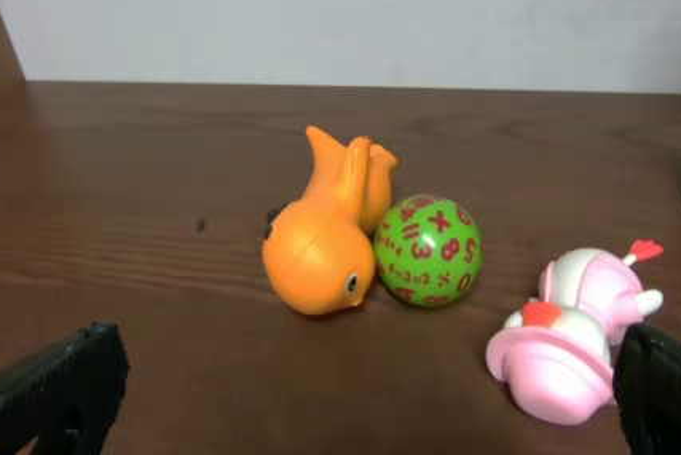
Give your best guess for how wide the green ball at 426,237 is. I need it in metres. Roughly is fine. approx. 0.06 metres
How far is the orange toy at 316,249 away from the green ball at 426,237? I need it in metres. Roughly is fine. approx. 0.06 metres
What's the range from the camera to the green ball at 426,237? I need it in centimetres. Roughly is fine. approx. 30 centimetres
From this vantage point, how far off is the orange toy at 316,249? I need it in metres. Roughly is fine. approx. 0.29 metres
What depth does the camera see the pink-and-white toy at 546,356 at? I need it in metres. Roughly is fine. approx. 0.24 metres
